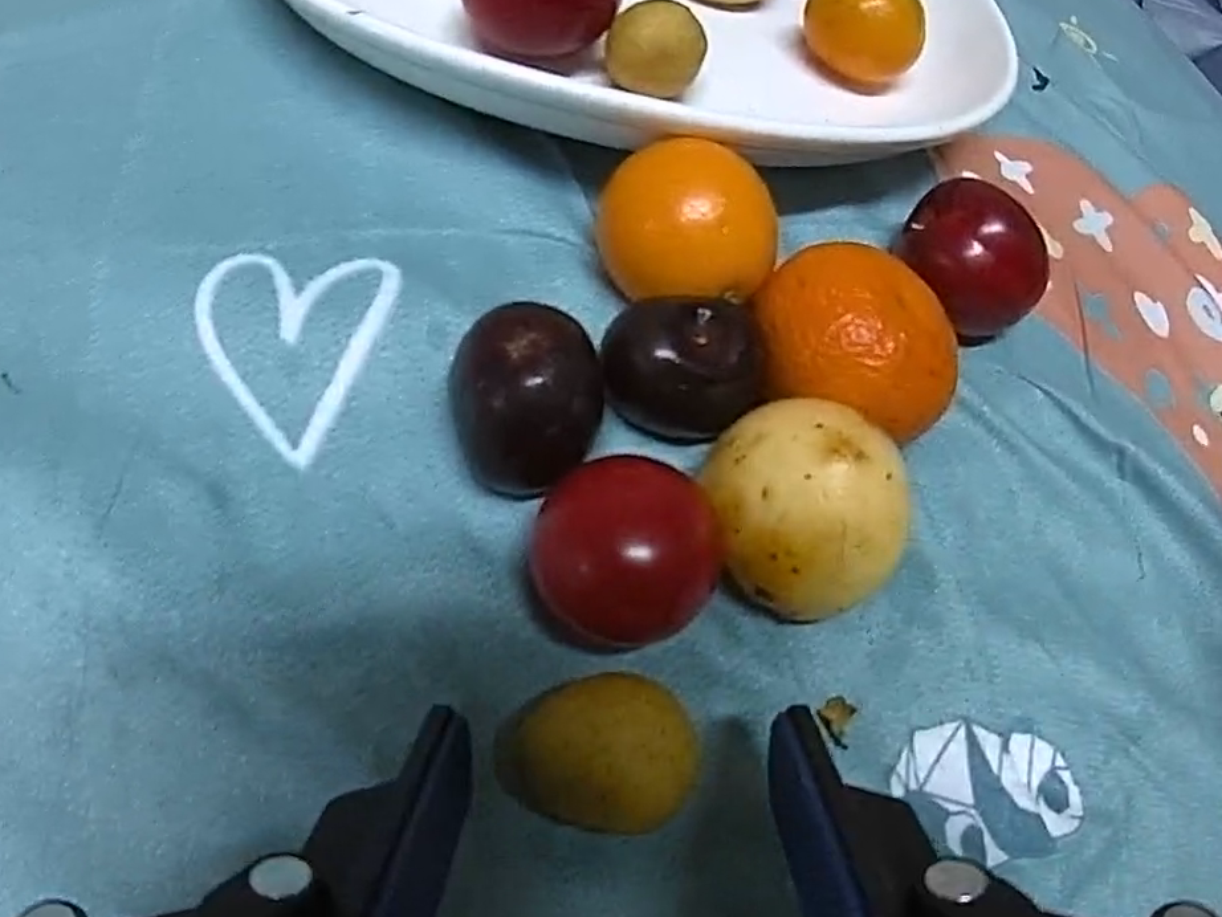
Side to side, the width of the pale yellow fruit @ [806, 485] is about 0.03 m.
The real-world width of the dark red fruit @ [630, 539] is close to 0.03 m.
The tangerine @ [851, 323] lies at roughly 0.14 m from the camera.
